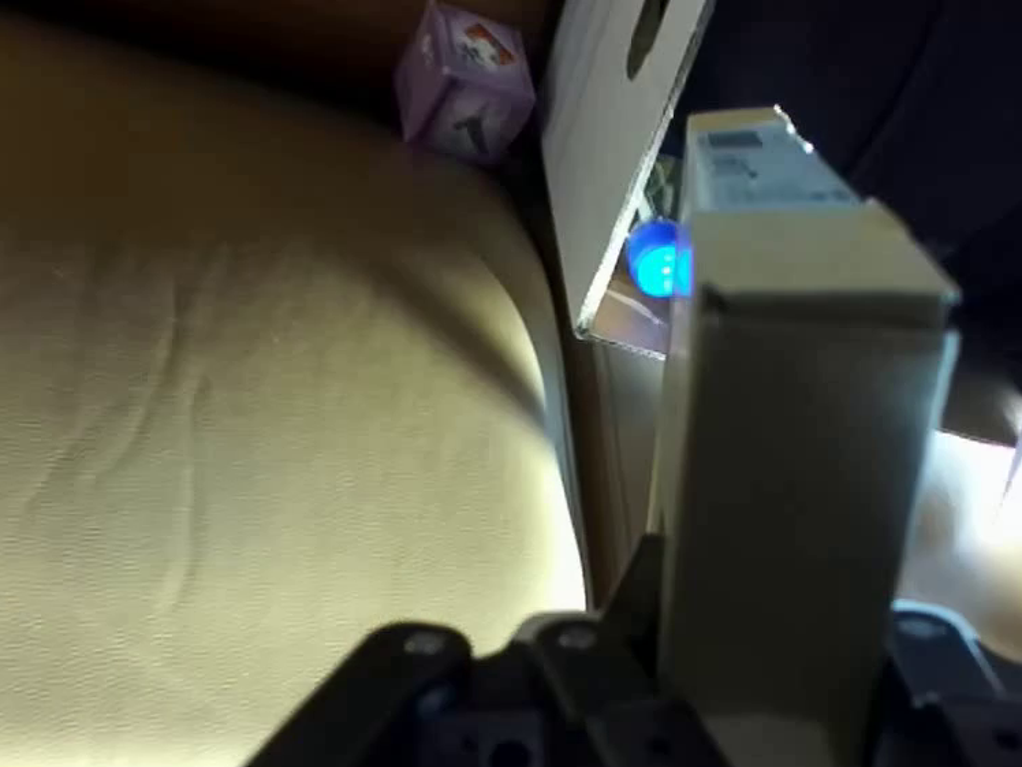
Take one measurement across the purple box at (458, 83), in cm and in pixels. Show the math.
Physical size: about 8.7 cm
Opposite edges: (400, 64), (531, 107)
Apparent size = sqrt((531 - 400)^2 + (107 - 64)^2) = 138 px
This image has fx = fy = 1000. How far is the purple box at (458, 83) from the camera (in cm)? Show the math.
Distance = focal length * physical size / apparent size = 1000 * 8.7 / 138 = 63.0 cm
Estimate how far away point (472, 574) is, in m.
0.411
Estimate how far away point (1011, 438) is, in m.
0.564
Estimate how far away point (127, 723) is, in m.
0.347
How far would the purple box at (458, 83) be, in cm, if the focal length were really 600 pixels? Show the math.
Distance = focal length * physical size / apparent size = 600 * 8.7 / 138 = 37.8 cm
